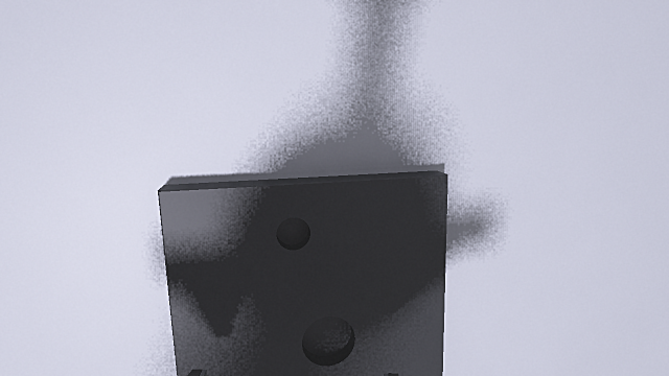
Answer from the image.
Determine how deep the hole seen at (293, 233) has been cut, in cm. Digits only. 0.6
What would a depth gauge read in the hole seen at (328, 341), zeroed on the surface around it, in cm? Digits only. 0.7
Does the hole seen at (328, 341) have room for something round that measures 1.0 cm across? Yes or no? yes
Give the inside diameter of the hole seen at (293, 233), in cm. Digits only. 1.2
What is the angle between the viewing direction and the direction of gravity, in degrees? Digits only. 15
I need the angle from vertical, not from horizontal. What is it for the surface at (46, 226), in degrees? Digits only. 90
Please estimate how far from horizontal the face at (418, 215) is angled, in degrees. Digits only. 0
